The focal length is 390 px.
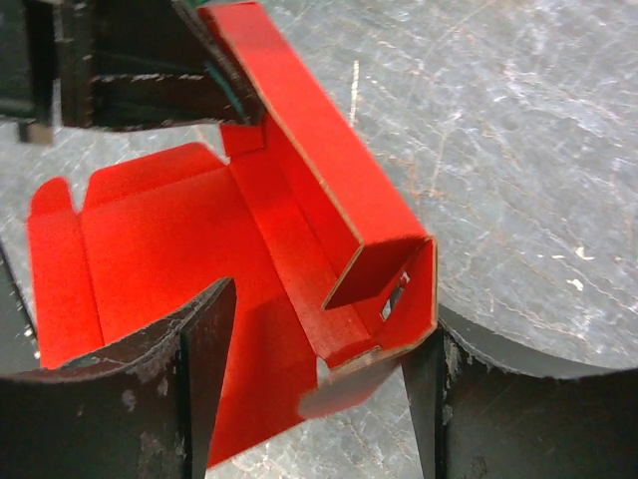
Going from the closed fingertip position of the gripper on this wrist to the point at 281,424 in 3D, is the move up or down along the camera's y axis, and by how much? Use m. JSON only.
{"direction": "down", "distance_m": 0.054}

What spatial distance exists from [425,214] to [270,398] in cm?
19.7

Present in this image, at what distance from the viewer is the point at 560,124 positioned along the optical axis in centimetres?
32.0

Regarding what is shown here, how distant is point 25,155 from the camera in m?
0.33

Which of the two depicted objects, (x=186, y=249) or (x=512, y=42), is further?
(x=512, y=42)

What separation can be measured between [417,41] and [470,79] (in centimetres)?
6.0

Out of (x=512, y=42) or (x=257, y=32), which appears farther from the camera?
(x=512, y=42)

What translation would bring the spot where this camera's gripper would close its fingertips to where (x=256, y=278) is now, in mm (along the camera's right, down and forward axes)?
(-26, 0, 31)

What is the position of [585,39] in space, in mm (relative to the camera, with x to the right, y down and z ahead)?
(241, -180, 346)

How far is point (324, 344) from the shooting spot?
0.544 feet

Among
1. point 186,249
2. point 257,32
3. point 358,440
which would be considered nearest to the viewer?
point 257,32

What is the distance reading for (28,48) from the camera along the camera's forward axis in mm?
111

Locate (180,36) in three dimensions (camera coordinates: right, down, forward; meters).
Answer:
(-0.051, -0.076, 0.145)

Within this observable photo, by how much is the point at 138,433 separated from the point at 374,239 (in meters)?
0.06

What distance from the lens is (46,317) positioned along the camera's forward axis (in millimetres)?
163

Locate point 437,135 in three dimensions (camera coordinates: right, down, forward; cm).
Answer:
(9.9, -8.7, 32.2)

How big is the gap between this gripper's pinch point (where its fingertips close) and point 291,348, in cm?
3.4

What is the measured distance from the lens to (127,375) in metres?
0.07

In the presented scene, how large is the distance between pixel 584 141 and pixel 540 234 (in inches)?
3.68

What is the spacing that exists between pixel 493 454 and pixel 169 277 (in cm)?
14.8

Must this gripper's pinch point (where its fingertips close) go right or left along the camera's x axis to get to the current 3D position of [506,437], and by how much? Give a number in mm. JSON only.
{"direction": "right", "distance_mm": 33}

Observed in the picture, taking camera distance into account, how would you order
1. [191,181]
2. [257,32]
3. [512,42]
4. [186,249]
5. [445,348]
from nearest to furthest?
1. [445,348]
2. [257,32]
3. [186,249]
4. [191,181]
5. [512,42]

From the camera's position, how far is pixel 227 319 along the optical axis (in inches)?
5.44

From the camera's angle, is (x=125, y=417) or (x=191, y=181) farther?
(x=191, y=181)

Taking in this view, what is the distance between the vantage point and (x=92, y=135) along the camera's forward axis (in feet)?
1.10

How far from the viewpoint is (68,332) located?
0.526 ft
